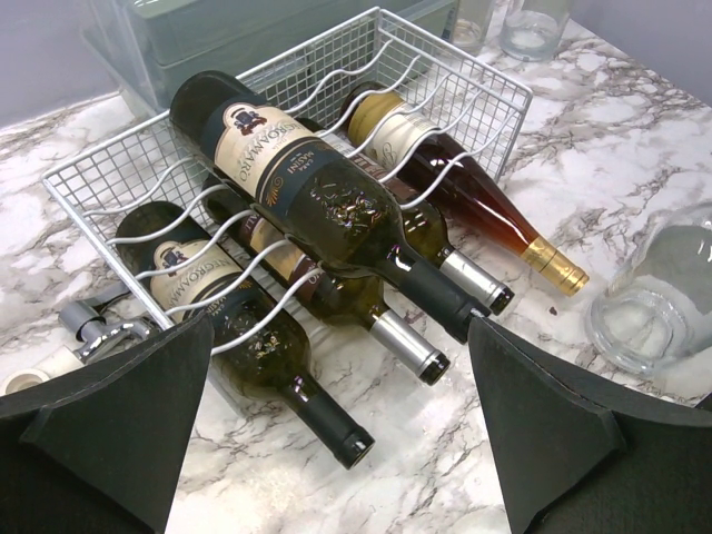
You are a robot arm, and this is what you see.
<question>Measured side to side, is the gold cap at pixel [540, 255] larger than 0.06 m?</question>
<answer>No</answer>
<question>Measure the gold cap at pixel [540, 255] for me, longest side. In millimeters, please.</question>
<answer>61 mm</answer>
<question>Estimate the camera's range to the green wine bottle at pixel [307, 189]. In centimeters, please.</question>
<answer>29.3 cm</answer>
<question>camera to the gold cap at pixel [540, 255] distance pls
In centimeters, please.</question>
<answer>42.8 cm</answer>
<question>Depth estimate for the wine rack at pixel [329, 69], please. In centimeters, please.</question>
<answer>47.2 cm</answer>
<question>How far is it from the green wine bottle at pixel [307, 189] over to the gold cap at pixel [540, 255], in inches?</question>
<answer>10.0 in</answer>
